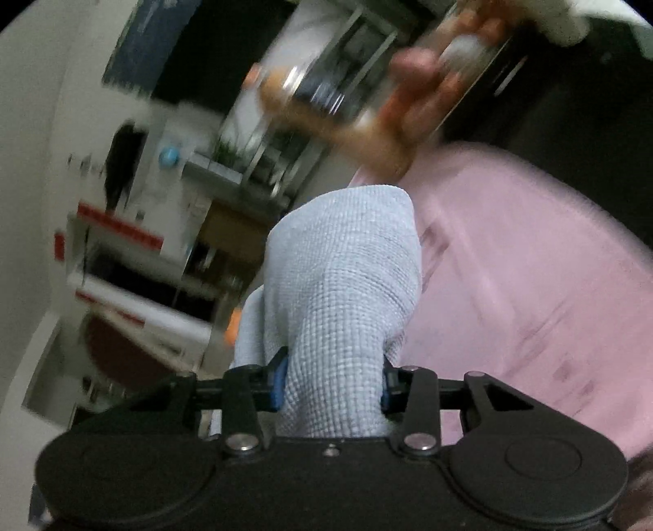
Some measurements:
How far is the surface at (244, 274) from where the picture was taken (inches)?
Approximately 104.6 in.
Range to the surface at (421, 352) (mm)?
The surface at (421, 352) sits about 303 mm away.
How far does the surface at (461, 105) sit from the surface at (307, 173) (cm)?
Best guess: 218.8 cm.
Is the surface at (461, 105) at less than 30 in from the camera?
yes
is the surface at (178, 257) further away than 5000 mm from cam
no
